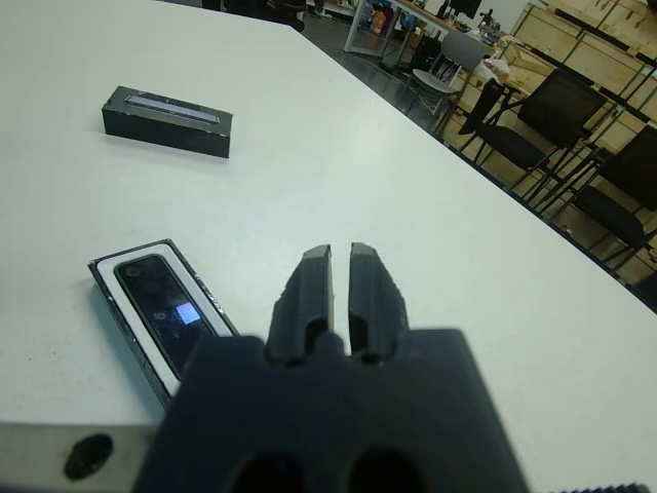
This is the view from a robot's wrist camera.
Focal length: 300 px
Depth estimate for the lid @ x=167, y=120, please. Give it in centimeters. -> Approximately 29.9 centimeters.
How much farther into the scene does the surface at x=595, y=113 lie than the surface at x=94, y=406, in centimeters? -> Approximately 203.2 centimeters.
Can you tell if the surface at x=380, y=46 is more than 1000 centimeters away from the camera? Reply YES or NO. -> NO.
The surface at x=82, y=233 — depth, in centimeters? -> Approximately 21.6 centimeters.
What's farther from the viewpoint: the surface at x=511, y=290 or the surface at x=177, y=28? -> The surface at x=177, y=28.
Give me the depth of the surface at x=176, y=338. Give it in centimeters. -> Approximately 17.2 centimeters.
